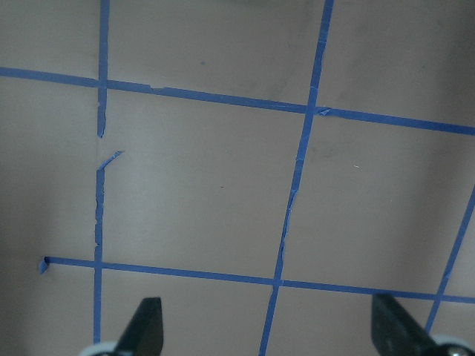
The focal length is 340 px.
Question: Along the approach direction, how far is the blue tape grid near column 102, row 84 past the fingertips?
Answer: About 9.7 in

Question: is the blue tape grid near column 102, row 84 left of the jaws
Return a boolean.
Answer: True

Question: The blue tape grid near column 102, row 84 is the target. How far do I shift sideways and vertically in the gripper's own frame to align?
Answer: Left 6.7 in; up 5.5 in

